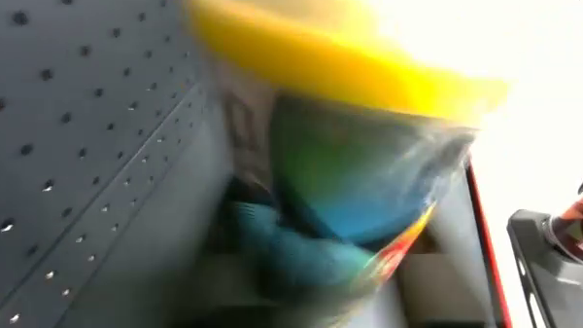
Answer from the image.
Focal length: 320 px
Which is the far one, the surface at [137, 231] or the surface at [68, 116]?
The surface at [137, 231].
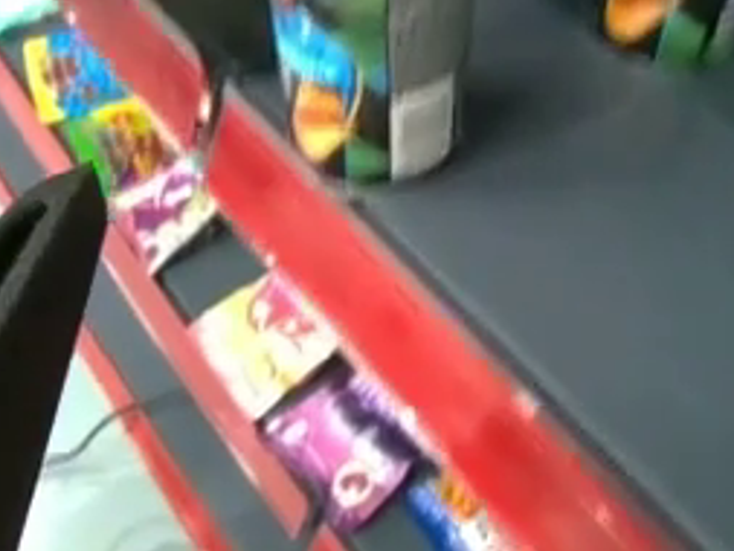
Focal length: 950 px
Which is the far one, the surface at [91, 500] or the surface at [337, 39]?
The surface at [91, 500].
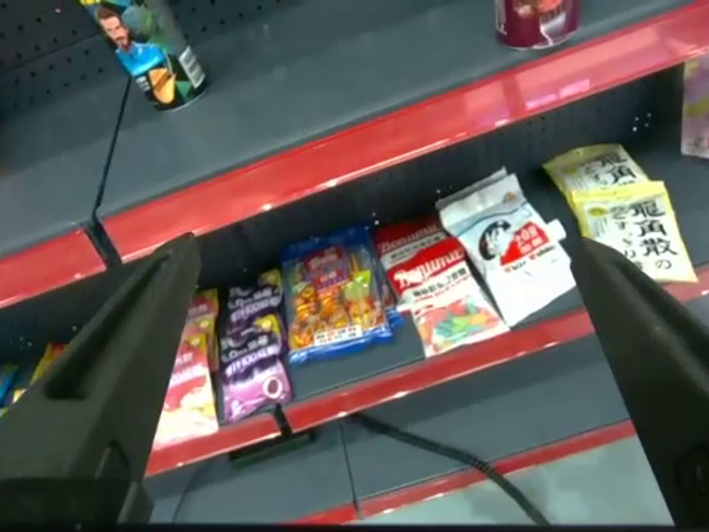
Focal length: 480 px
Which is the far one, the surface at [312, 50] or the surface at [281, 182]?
The surface at [312, 50].
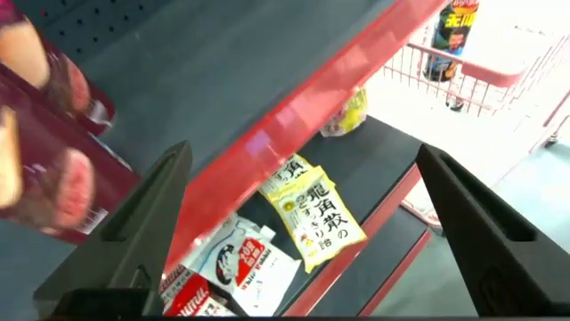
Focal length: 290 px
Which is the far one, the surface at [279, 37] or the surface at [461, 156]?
The surface at [461, 156].
